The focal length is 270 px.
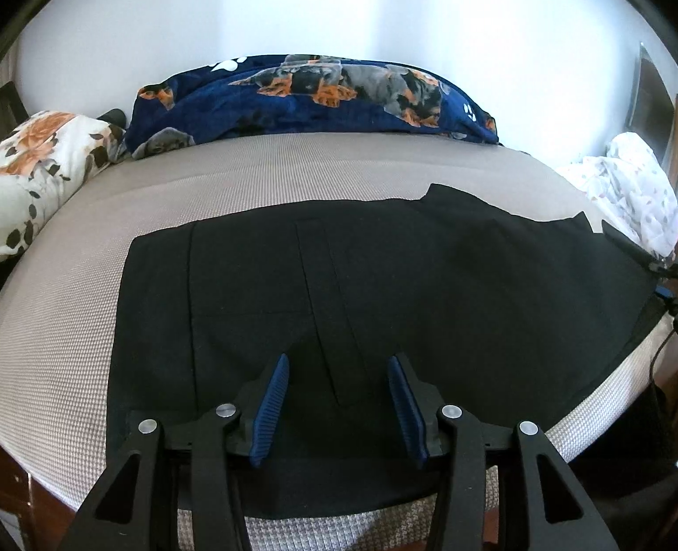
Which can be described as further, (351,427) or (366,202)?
(366,202)

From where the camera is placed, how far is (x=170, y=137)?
0.381 m

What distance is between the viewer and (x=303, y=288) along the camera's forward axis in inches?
5.81

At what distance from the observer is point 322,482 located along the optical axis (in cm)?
8.9

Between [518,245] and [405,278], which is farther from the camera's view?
[518,245]

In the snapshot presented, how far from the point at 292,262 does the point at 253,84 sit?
0.439 m

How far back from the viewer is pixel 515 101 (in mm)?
605

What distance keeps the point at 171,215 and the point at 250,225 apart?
0.140 m

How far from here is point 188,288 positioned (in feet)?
0.440

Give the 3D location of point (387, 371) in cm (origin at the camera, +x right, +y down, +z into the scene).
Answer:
(2.3, 4.5, 12.3)

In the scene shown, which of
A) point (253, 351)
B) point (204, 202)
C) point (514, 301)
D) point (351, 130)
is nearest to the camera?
point (253, 351)

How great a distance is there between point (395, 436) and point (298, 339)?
0.066 meters

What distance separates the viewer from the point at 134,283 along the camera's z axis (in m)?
0.128

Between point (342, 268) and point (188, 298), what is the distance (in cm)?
9.0

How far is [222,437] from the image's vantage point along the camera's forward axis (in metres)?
0.060

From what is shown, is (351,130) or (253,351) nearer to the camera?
(253,351)

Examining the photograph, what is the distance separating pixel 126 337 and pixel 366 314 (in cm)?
13.0

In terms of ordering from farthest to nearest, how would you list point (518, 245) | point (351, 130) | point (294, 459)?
point (351, 130) > point (518, 245) > point (294, 459)

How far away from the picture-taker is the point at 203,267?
14.3cm

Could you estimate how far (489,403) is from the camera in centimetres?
11.4

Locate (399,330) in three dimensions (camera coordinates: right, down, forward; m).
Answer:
(0.032, 0.029, 0.140)

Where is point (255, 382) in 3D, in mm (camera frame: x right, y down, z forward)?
(-30, 38, 90)

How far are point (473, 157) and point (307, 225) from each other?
0.456 meters
